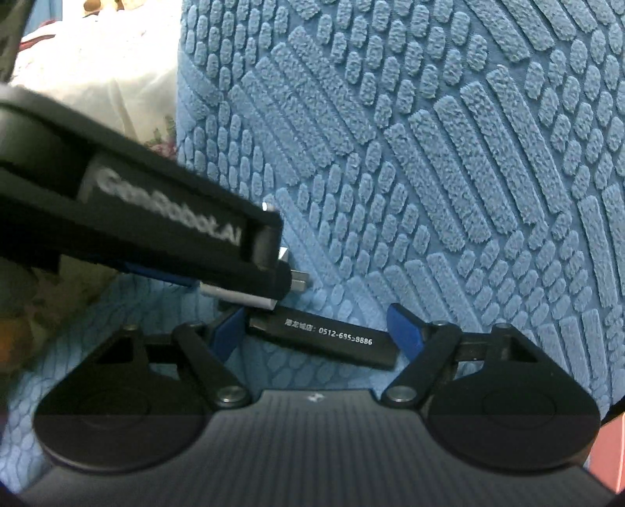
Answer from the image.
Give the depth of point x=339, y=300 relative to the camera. 175 mm
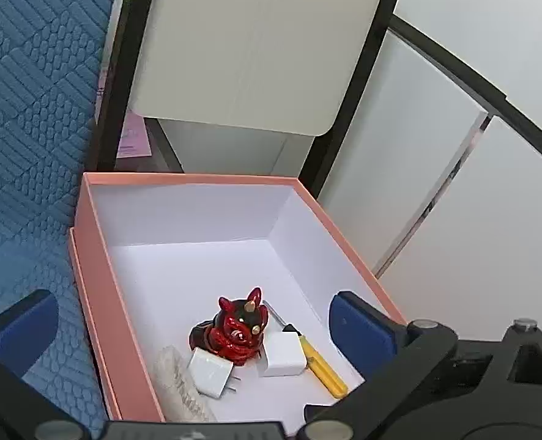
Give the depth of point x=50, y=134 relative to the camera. 460 mm
